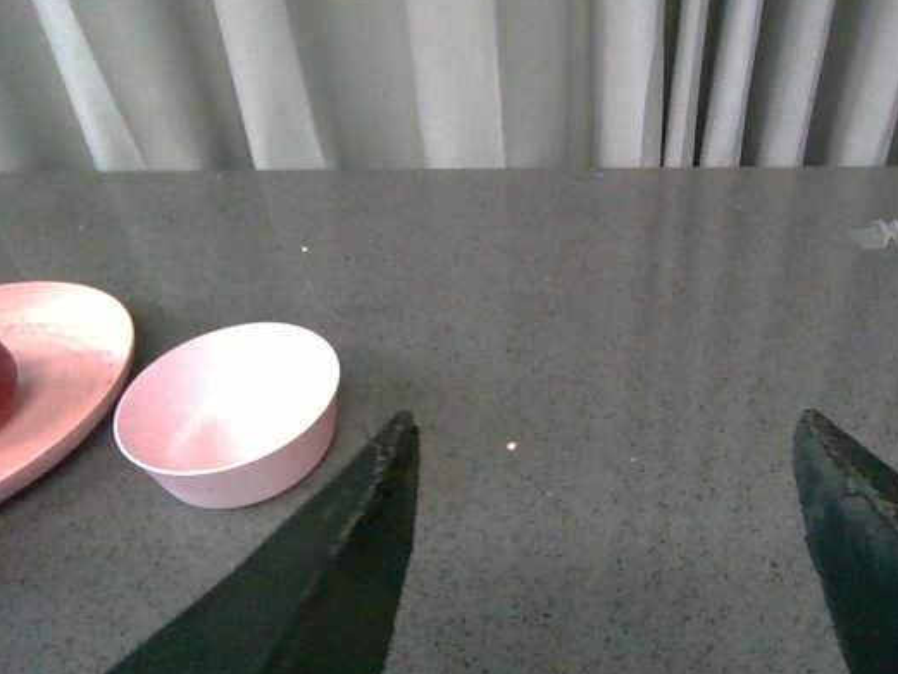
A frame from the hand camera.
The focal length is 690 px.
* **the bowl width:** 0.120 metres.
